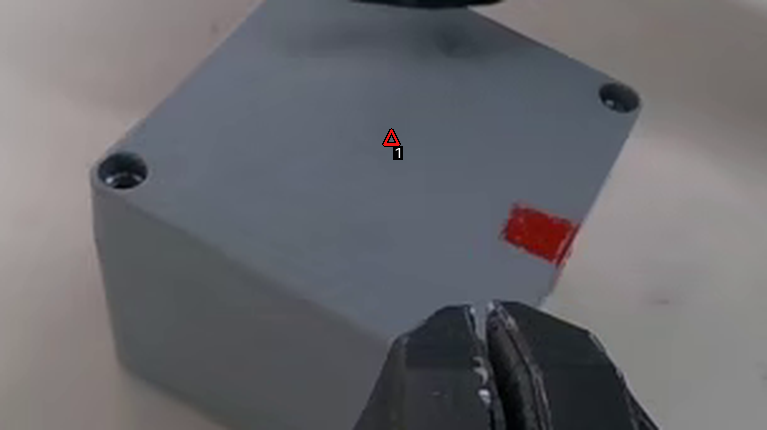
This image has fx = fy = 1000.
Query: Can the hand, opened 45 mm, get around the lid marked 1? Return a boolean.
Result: False
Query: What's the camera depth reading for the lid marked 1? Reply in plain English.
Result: I'd estimate 165 mm.
